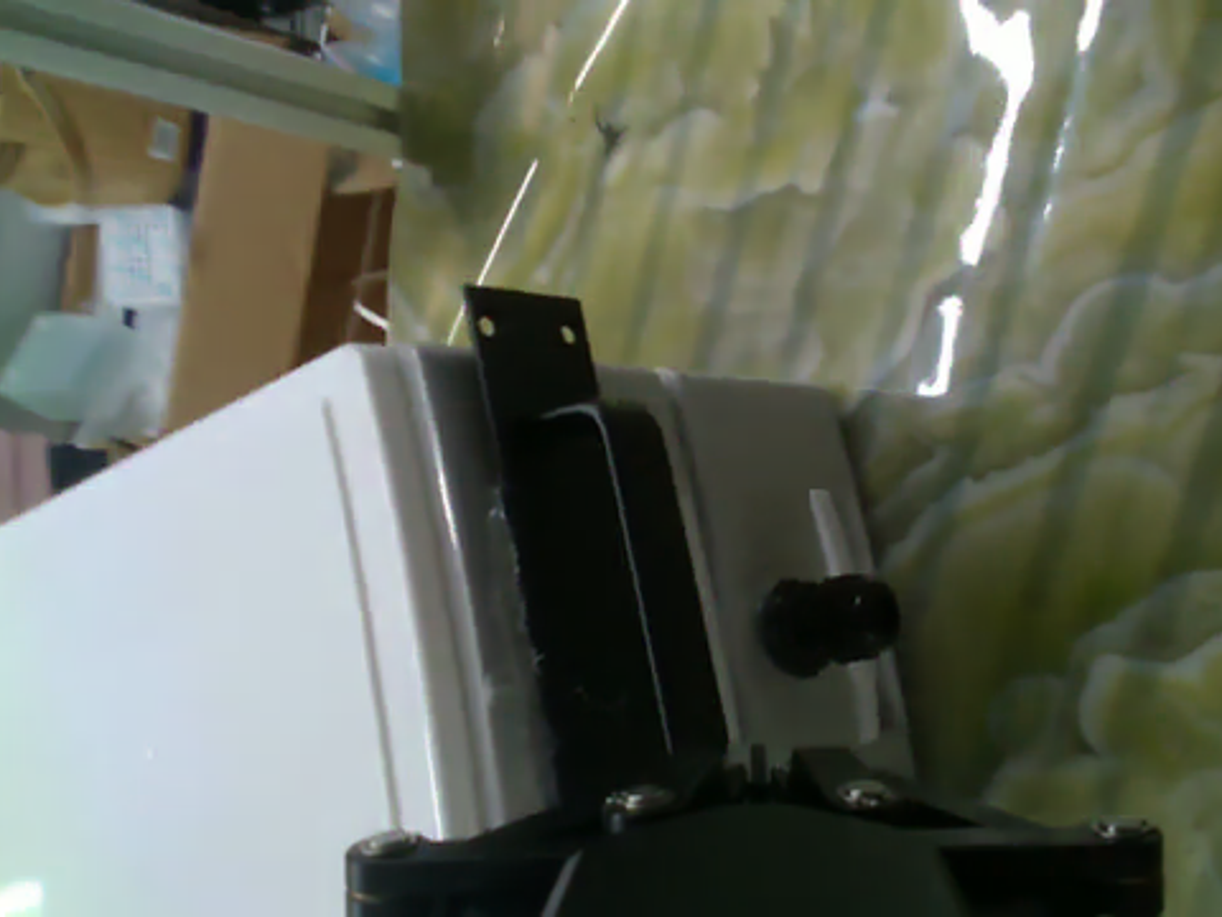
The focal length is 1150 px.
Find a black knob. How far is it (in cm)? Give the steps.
Location: (828, 622)
Edge pixels: (763, 632), (900, 618)
Size in pixels = sqrt((900 - 763)**2 + (632 - 618)**2) = 138 px
Real size ~ 4.0 cm
Depth = focal length * real size / size in pixels = 1150 * 4.0 / 138 = 33.3 cm
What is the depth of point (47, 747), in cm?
34.4
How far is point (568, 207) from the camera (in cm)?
50.2
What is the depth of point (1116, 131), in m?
0.366
